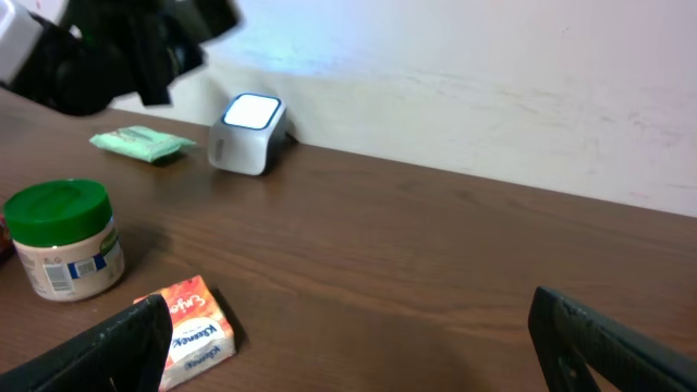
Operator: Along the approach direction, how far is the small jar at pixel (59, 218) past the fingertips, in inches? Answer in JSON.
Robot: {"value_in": 5.8}
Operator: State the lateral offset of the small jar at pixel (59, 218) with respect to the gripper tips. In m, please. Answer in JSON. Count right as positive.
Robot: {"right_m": -0.206}
